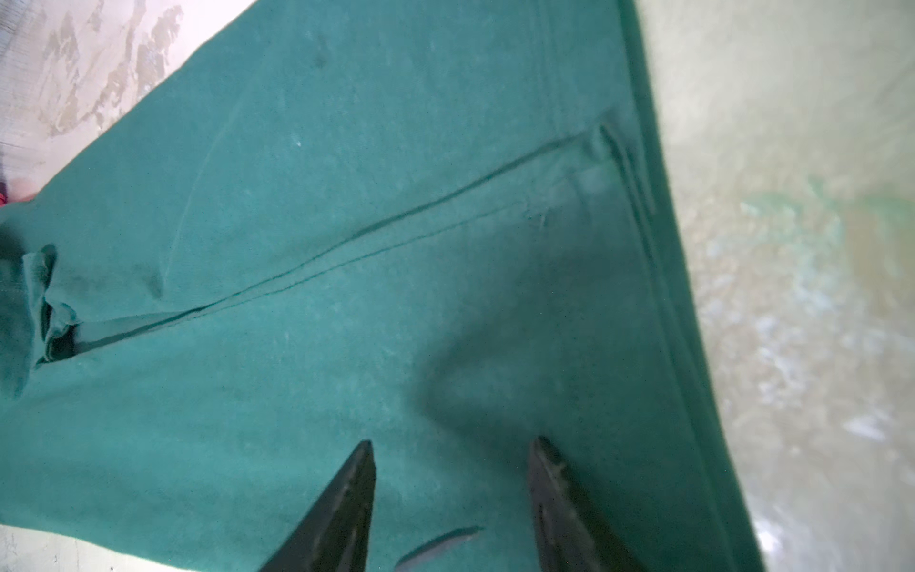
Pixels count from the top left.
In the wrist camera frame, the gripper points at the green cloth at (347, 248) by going up.
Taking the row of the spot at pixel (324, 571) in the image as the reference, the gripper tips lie above it.
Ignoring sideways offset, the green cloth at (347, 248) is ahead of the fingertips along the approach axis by 51 millimetres.
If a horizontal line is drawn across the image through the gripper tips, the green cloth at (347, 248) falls above it.
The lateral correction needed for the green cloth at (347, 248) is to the left.
